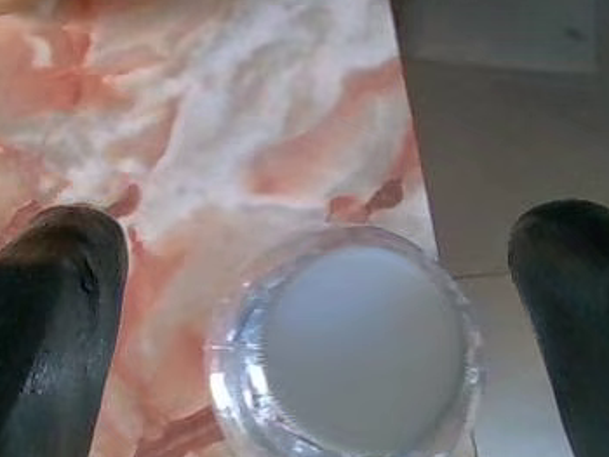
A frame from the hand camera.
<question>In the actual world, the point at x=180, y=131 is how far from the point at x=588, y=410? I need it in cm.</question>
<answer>19 cm.</answer>
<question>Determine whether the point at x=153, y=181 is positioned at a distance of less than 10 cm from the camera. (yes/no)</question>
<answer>No.</answer>
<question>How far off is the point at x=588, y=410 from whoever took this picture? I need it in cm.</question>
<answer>9 cm.</answer>
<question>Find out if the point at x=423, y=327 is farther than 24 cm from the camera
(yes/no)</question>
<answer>No.</answer>
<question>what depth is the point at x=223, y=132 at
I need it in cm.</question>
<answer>25 cm.</answer>
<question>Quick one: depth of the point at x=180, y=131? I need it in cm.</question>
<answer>25 cm.</answer>
